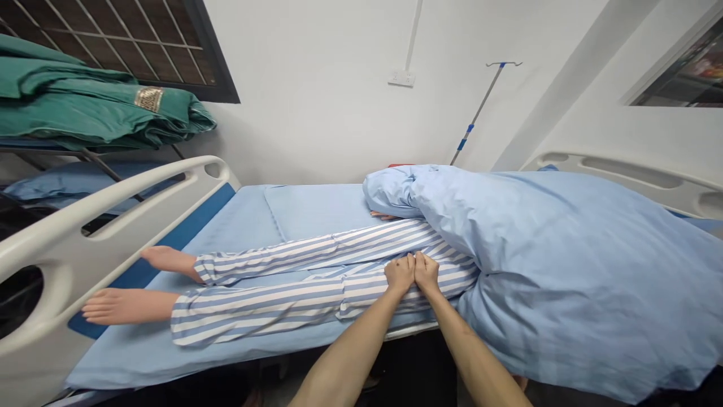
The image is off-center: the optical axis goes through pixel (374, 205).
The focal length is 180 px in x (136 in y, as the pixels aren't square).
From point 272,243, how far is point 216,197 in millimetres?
414

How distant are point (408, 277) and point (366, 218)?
1.458 ft

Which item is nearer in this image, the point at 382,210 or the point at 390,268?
the point at 390,268

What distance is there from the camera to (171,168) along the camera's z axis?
0.572m

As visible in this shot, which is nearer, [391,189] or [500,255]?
[500,255]

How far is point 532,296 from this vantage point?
1.019 feet

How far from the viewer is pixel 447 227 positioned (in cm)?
48.2

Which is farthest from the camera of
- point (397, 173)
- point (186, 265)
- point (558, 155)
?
point (558, 155)

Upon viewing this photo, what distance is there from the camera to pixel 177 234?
56.7 centimetres

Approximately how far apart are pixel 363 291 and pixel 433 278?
175 millimetres

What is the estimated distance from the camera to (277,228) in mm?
702

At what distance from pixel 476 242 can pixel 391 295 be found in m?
0.250

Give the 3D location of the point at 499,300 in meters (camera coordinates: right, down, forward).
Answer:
(0.257, 0.259, 0.361)

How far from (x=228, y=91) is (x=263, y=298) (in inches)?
53.15

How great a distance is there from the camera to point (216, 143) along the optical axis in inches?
50.20

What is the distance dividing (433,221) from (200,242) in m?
0.790

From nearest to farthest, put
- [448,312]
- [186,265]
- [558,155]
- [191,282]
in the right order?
1. [448,312]
2. [186,265]
3. [191,282]
4. [558,155]

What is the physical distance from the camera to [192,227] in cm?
62.6

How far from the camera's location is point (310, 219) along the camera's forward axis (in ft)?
2.488

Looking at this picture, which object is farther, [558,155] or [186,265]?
[558,155]

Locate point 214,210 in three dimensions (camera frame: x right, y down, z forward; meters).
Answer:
(-0.684, 0.032, 0.747)

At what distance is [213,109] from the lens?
1.194 metres

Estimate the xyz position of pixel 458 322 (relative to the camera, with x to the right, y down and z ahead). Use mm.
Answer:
(162, 303, 342)
